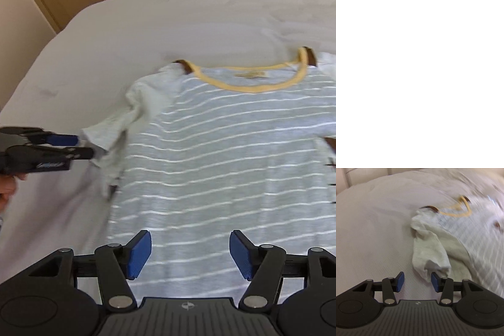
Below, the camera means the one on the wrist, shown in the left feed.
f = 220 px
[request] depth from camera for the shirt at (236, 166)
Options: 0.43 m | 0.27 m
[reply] 0.27 m
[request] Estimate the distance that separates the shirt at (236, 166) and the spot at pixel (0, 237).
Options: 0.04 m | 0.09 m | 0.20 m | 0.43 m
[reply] 0.43 m
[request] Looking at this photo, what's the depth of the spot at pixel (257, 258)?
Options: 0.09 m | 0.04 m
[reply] 0.09 m
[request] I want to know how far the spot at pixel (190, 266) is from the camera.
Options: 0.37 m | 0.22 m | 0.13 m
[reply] 0.22 m
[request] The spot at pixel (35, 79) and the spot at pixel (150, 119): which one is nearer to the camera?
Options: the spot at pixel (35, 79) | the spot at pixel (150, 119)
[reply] the spot at pixel (150, 119)
